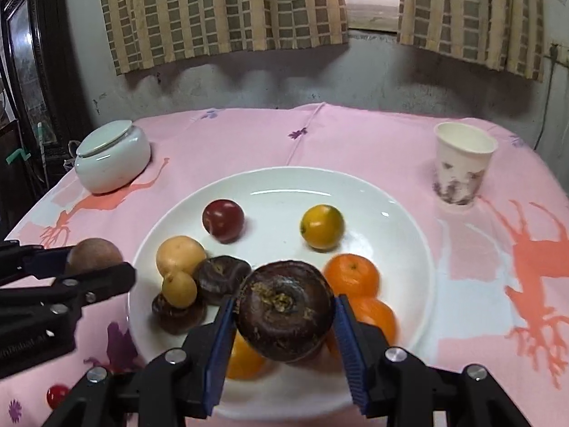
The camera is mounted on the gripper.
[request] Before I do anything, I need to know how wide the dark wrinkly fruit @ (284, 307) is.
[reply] 4 cm
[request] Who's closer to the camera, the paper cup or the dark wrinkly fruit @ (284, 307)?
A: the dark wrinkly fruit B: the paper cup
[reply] A
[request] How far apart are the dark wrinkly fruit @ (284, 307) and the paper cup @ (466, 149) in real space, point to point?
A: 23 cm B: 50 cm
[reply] A
